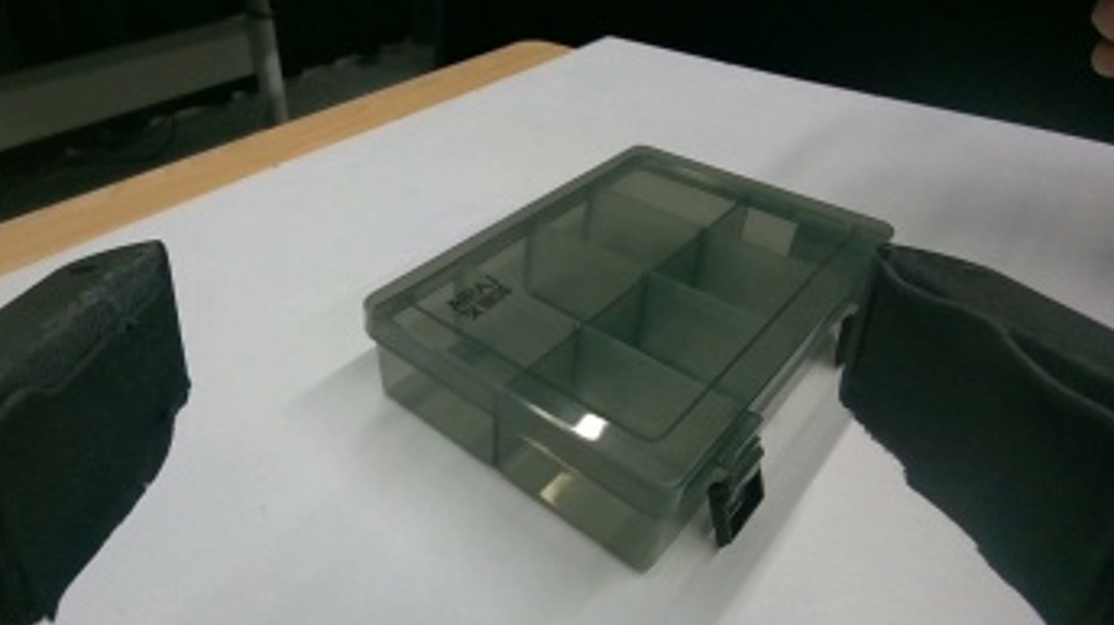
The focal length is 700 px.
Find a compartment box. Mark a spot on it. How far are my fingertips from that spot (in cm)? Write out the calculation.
Where the fingertips would meet: at (527, 338), depth ≈ 11.2 cm
Compartment box: at (597, 338), depth ≈ 25.2 cm
Forward = object depth - fingertip depth = 25.2 - 11.2 = 14.0 cm
Right of the fingertips ≈ 3.9 cm
Down from the fingertips ≈ 0.8 cm
Total distance = √(forward² + right² + down²) = √(14.0² + 3.9² + 0.8²) = 14.6 cm
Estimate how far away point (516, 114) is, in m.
0.539
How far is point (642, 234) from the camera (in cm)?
33.8
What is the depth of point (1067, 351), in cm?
6.2
